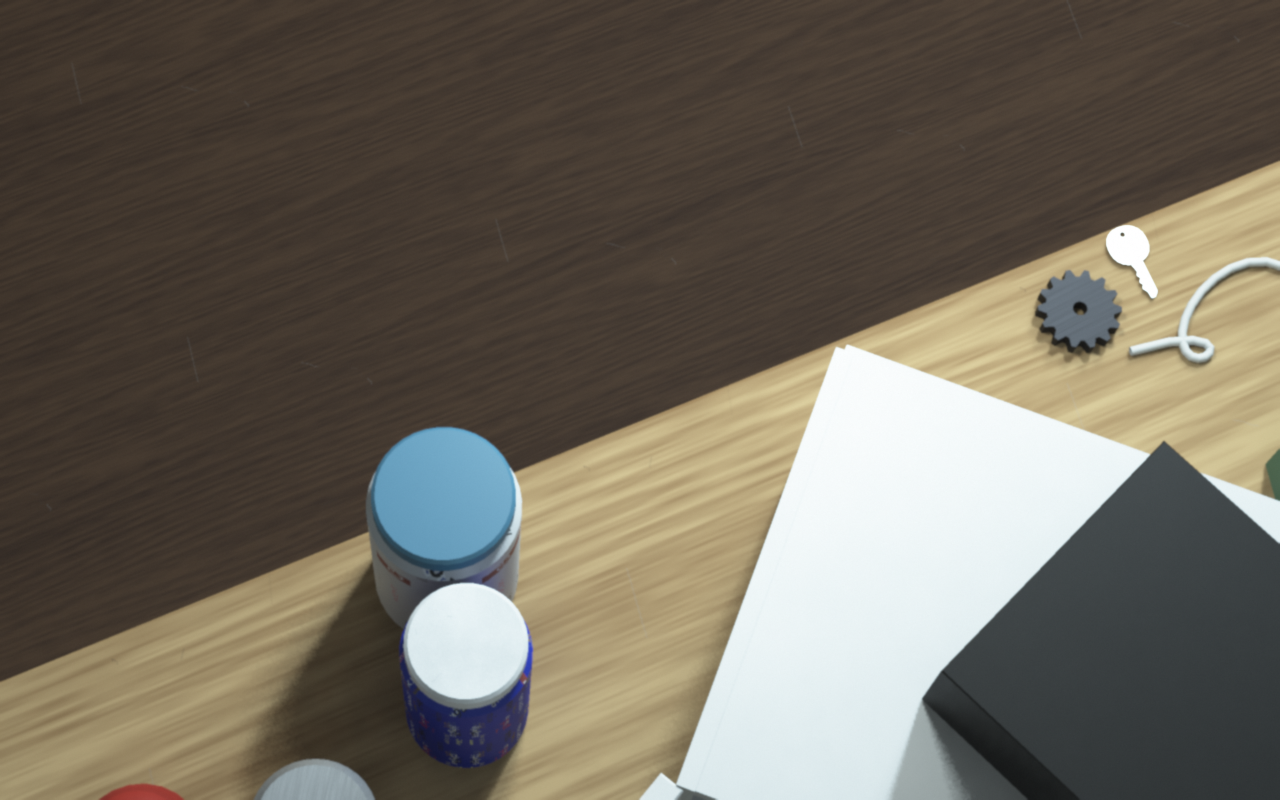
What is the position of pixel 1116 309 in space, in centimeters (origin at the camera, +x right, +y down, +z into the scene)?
(28.9, -5.5, 151.1)

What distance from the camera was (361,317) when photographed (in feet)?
7.76

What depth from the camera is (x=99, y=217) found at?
238.5 cm

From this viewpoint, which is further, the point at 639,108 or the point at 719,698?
the point at 639,108

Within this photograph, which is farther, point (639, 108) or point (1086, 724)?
point (639, 108)

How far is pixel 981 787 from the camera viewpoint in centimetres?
121.9

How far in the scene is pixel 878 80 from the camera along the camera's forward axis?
97.95 inches

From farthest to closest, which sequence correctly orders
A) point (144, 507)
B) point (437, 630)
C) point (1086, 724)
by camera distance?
point (144, 507)
point (437, 630)
point (1086, 724)

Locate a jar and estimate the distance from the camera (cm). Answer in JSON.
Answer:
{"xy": [442, 519], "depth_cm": 129.2}

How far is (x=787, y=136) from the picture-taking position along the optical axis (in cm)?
246.0

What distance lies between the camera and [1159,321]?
152.1cm

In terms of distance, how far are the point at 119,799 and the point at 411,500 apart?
226 millimetres

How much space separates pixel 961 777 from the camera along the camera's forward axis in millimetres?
1220

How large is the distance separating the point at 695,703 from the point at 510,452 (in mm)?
928

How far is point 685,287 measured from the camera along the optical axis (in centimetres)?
239.6

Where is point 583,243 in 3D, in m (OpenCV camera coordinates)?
(-0.054, -0.151, 2.406)

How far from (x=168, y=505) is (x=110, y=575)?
0.08 metres

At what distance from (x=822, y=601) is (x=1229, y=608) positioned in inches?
7.80
